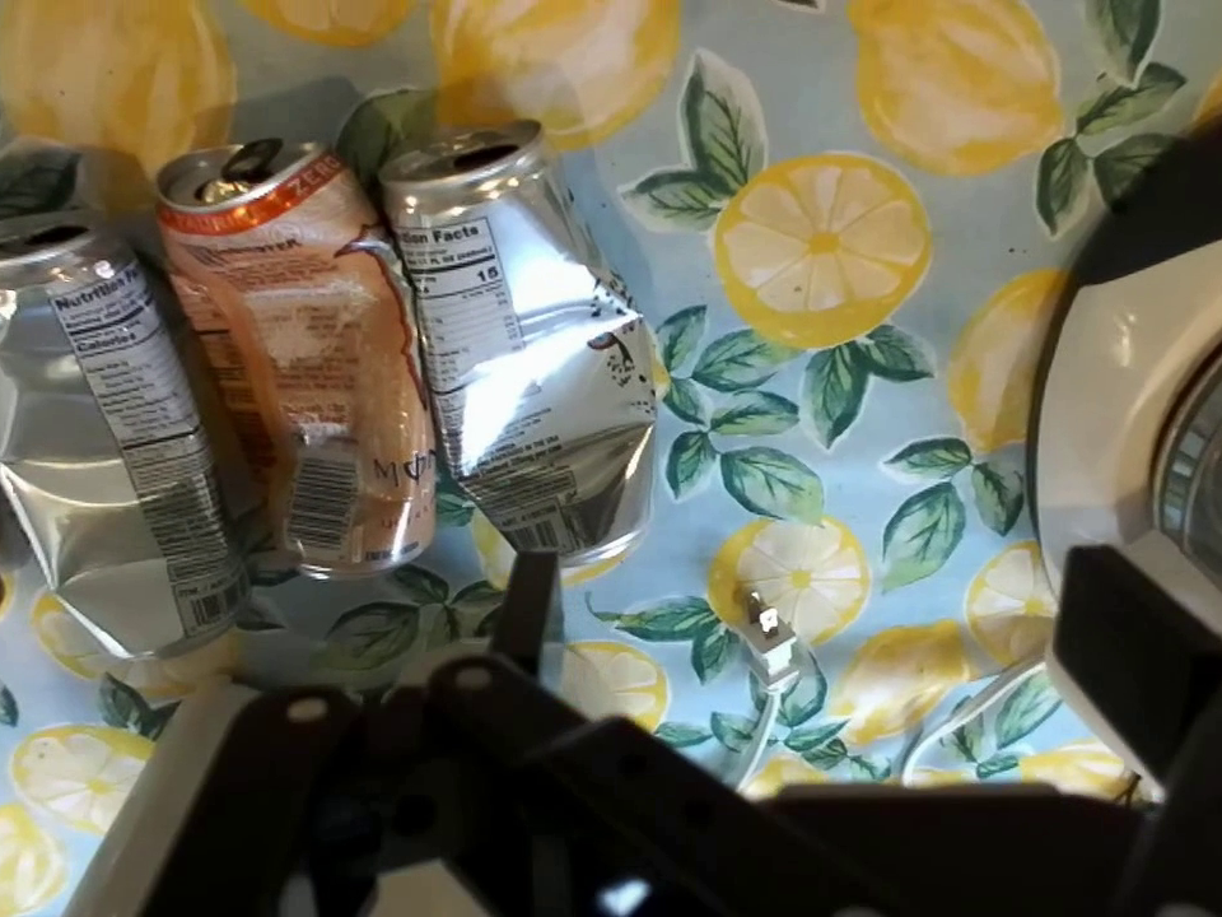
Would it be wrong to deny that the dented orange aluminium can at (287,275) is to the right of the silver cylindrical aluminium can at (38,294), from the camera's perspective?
Yes

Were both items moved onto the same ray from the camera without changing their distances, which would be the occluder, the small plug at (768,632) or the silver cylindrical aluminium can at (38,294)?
The silver cylindrical aluminium can

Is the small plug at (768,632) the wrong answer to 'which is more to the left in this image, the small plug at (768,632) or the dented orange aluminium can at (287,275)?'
Yes

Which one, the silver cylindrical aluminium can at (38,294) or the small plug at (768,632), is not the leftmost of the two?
The small plug

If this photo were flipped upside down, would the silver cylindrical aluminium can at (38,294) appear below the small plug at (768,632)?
Yes

